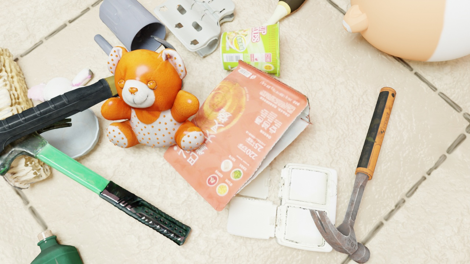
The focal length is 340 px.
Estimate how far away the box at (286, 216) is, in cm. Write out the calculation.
Opposite edges: (229, 207), (336, 207)
True size ≈ 18.2 cm
Size in the image = 336 − 229 = 107 px
Distance from the camera = focal length × true size / size in the image = 340 × 18.2 / 107 = 57.8 cm
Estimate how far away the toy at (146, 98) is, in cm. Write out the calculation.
Opposite edges: (101, 106), (199, 106)
True size ≈ 15.3 cm
Size in the image = 199 − 101 = 98 px
Distance from the camera = focal length × true size / size in the image = 340 × 15.3 / 98 = 53.1 cm
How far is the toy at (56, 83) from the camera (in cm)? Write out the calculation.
Opposite edges: (29, 98), (92, 72)
True size ≈ 12.9 cm
Size in the image = √((92 − 29)² + (98 − 72)²) = 68 px
Distance from the camera = focal length × true size / size in the image = 340 × 12.9 / 68 = 64.5 cm
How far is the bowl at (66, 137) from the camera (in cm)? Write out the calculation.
Opposite edges: (50, 144), (97, 116)
True size ≈ 9.9 cm
Size in the image = √((97 − 50)² + (144 − 116)²) = 55 px
Distance from the camera = focal length × true size / size in the image = 340 × 9.9 / 55 = 61.2 cm
